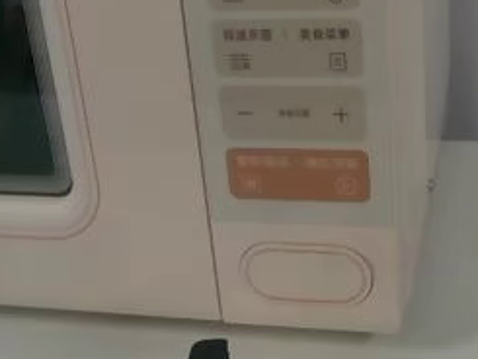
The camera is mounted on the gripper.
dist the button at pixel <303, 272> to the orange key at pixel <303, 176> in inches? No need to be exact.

2 inches

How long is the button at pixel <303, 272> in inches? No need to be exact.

2 inches

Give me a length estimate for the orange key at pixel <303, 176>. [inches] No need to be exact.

2 inches

